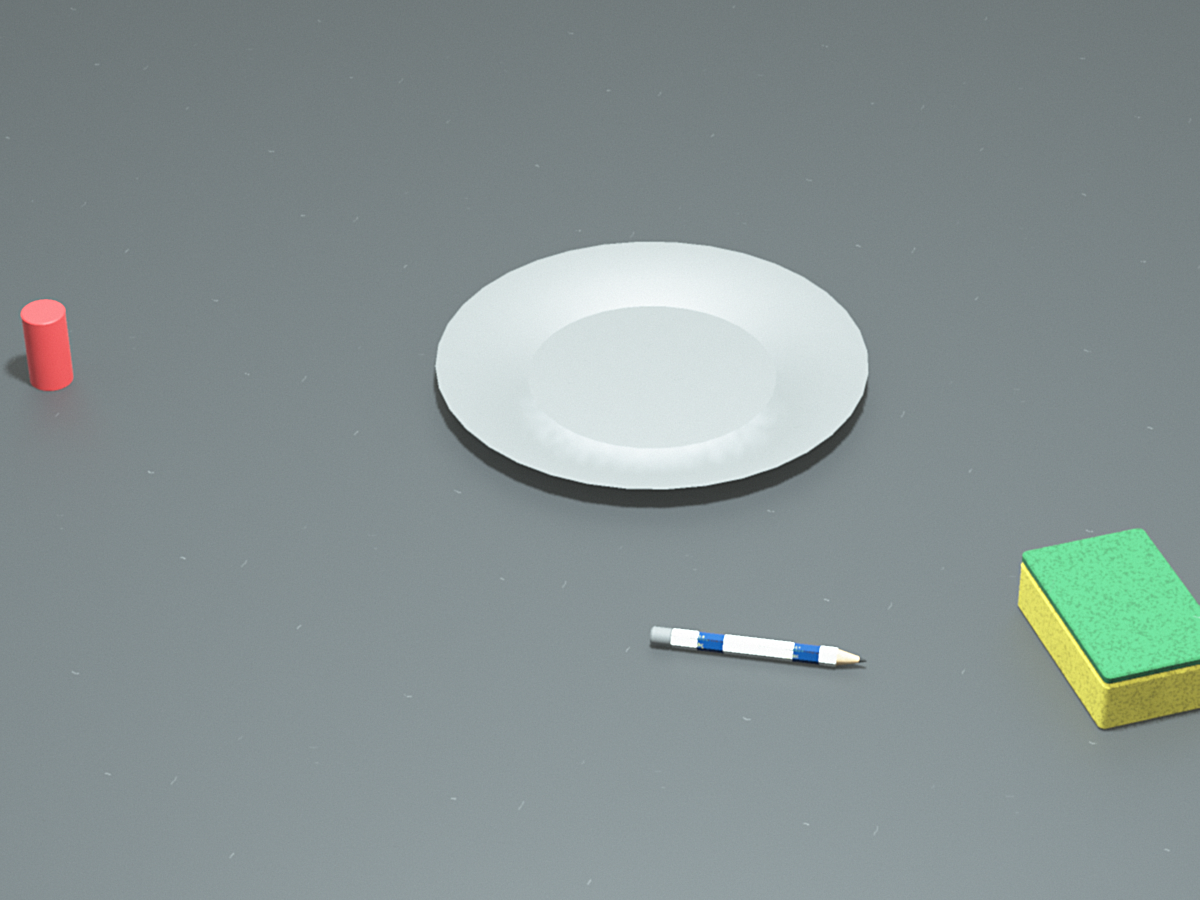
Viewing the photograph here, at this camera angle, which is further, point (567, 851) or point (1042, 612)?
point (1042, 612)

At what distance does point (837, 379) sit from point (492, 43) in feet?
1.621

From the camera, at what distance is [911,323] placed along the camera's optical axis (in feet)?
6.669

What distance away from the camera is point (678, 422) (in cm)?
194.2

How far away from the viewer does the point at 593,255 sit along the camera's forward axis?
2.071 m

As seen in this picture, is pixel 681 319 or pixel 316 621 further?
pixel 681 319

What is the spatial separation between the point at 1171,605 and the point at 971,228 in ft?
1.461

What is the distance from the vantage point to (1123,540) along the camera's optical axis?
5.878ft

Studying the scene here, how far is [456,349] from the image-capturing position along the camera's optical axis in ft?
6.521

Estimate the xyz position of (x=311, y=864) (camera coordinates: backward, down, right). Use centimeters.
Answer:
(-164.3, 21.1, -14.7)

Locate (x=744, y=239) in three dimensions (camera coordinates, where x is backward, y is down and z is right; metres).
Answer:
(-2.113, -0.138, 0.095)

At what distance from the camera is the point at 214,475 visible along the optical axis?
1910mm

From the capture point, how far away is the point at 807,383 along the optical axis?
1964 millimetres

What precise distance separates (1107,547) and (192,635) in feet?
1.671

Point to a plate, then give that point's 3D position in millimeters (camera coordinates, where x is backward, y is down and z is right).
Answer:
[652,365], at (-1991, -52, 32)

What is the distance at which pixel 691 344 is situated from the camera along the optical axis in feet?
6.590

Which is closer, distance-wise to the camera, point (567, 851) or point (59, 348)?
point (567, 851)

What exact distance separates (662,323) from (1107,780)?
479mm

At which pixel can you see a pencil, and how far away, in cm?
(751, 647), 176.6 cm
